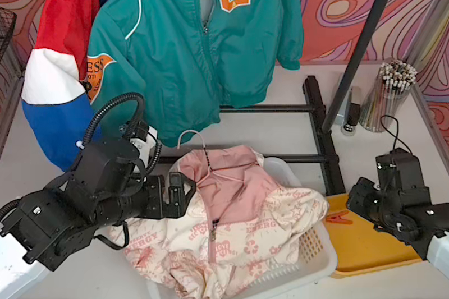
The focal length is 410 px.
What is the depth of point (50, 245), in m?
0.454
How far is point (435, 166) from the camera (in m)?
1.024
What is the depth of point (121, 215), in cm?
56.9
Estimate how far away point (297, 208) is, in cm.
80.8
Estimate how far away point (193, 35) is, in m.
0.746
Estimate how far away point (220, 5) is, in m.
0.750
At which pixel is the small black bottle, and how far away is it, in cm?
(353, 114), 105.1 cm
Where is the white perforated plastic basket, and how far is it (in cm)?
(313, 260), 82.7 cm
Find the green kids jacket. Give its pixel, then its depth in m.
(205, 22), 0.736 m
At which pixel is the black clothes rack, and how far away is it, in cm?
(328, 120), 99.9 cm
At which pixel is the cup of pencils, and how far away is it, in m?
(395, 79), 0.946 m
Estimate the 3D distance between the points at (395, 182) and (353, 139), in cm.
42.6
